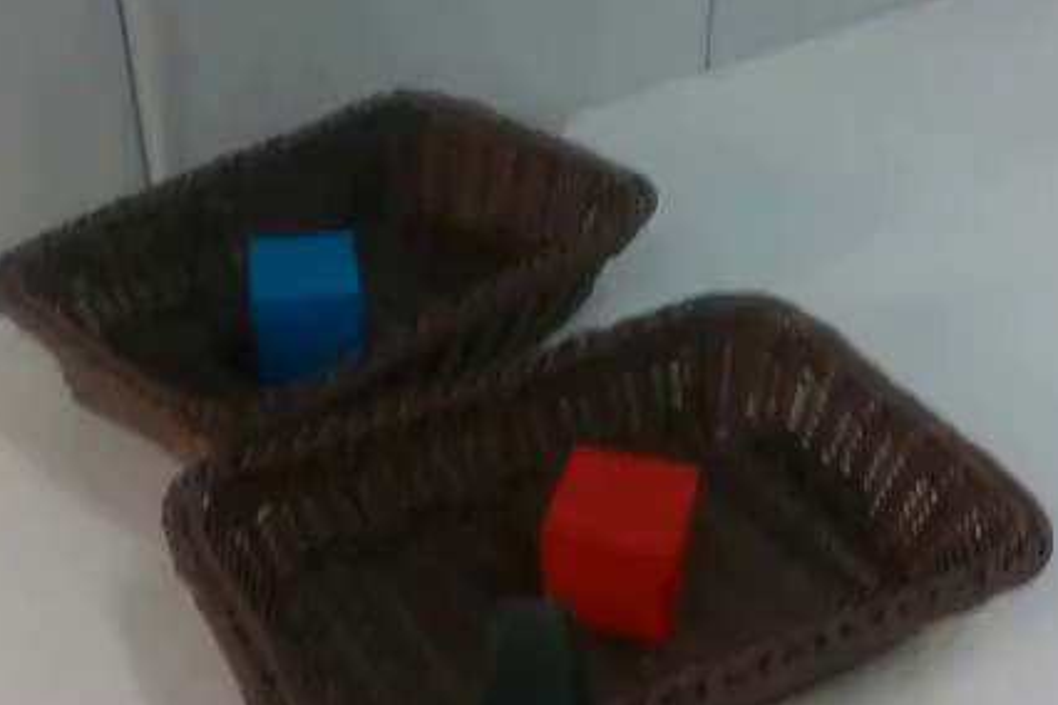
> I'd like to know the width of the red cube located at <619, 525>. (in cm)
5.2
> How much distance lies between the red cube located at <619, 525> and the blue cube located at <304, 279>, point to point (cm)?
20.2
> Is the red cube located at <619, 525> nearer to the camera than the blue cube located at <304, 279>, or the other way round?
red cube
